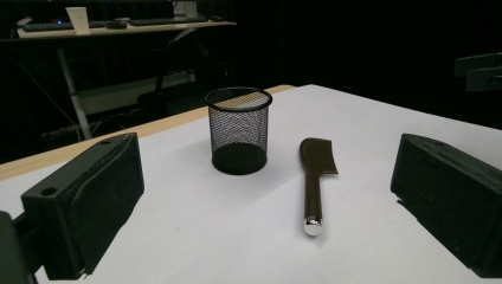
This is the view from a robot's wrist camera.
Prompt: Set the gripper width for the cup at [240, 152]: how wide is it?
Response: Around 74 millimeters, I'd say.

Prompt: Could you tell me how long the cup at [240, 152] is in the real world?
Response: It comes to about 127 millimeters.

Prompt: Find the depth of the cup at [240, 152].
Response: I'd say 340 millimeters.

